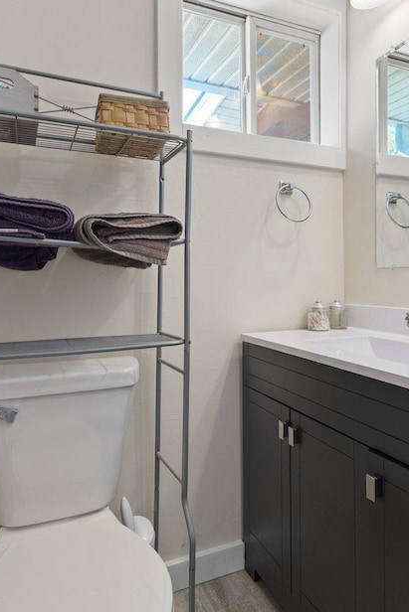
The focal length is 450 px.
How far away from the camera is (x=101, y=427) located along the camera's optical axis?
125 cm

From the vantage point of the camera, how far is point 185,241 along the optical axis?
1.26 m

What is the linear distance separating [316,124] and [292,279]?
2.47ft

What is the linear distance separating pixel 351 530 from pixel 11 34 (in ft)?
5.48

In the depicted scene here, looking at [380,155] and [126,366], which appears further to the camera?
[380,155]

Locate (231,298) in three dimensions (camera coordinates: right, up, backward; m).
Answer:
(0.10, 0.03, -1.67)

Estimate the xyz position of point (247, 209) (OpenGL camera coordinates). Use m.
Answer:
(0.16, 0.37, -1.67)

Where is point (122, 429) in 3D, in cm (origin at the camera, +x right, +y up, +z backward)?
(-23, -35, -129)

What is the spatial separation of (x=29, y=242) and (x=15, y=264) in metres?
0.21

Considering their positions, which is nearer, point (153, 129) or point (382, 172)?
point (153, 129)

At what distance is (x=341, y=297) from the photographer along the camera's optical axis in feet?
6.26

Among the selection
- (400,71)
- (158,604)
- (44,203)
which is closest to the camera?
(158,604)

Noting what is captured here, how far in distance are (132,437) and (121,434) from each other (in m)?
0.25

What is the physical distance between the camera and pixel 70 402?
121 cm

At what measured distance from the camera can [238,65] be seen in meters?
1.83

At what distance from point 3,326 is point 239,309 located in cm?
81

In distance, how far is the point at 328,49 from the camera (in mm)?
1885

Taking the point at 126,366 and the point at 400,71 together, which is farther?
the point at 400,71

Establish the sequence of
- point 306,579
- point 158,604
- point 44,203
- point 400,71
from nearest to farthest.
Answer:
point 158,604
point 44,203
point 306,579
point 400,71

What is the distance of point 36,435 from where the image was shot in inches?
46.4

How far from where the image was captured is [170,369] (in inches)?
61.9

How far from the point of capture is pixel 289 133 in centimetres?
194

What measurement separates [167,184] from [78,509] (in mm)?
1033
